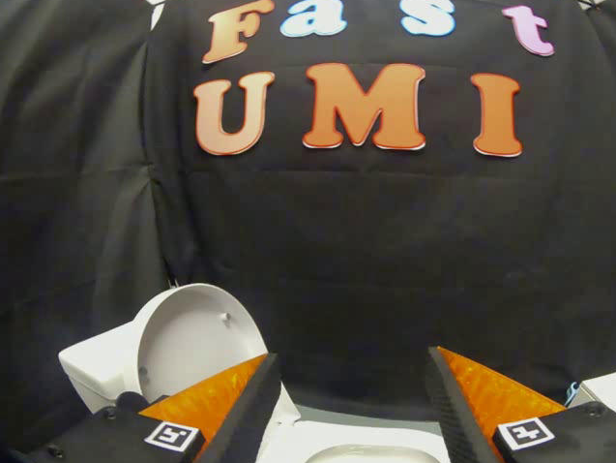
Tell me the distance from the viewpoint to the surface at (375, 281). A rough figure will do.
Around 108 cm.
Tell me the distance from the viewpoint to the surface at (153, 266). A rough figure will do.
Around 116 cm.
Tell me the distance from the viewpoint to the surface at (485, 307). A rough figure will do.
Around 96 cm.
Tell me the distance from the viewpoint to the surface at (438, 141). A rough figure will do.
Around 92 cm.
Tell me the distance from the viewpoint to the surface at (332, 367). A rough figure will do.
Around 122 cm.
